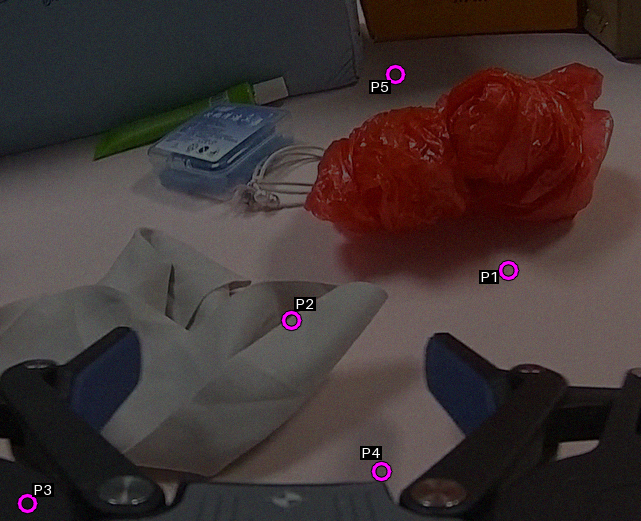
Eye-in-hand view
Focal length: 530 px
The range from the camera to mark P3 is 5.0 cm.
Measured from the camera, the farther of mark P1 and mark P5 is mark P5.
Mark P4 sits 16.0 cm from the camera.
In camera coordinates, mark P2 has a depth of 17.8 cm.
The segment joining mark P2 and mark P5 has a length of 27.9 cm.
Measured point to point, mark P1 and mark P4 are 10.4 cm apart.
